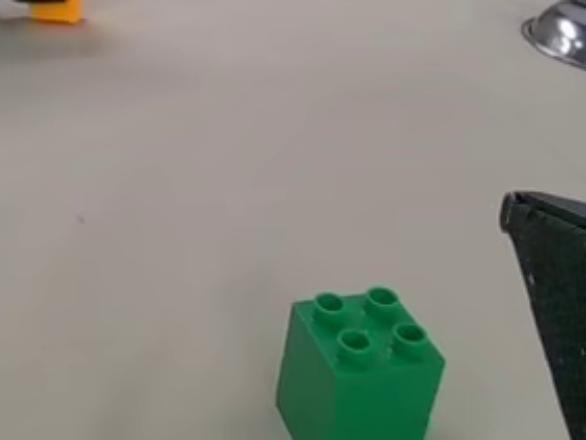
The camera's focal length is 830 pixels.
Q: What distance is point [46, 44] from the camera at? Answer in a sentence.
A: From where the picture was taken, point [46, 44] is about 46.9 centimeters away.
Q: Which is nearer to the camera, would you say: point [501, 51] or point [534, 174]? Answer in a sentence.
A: The nearer to the camera, of point [501, 51] and point [534, 174], is point [534, 174].
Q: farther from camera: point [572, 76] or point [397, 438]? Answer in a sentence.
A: Of point [572, 76] and point [397, 438], the more remote from the camera is point [572, 76].
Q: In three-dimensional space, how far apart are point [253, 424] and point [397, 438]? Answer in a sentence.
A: From point [253, 424] to point [397, 438] it is 4.1 centimeters.
